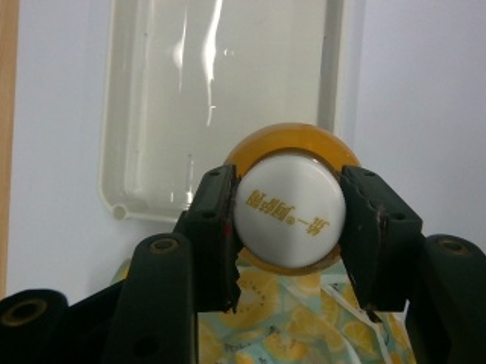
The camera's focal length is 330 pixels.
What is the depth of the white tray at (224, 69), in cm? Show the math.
Actual span ~ 20.3 cm
Edge pixels: (105, 110), (333, 110)
Span in pixels = 333 - 105 = 228 px
Depth = focal length * actual span / span in pixels = 330 * 20.3 / 228 = 29.4 cm
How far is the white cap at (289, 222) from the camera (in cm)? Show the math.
Actual span ~ 3.1 cm
Edge pixels: (289, 155), (289, 267)
Span in pixels = 267 - 155 = 112 px
Depth = focal length * actual span / span in pixels = 330 * 3.1 / 112 = 9.1 cm
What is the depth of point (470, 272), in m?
0.063
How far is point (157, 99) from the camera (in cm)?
31.9
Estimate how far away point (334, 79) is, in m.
0.297
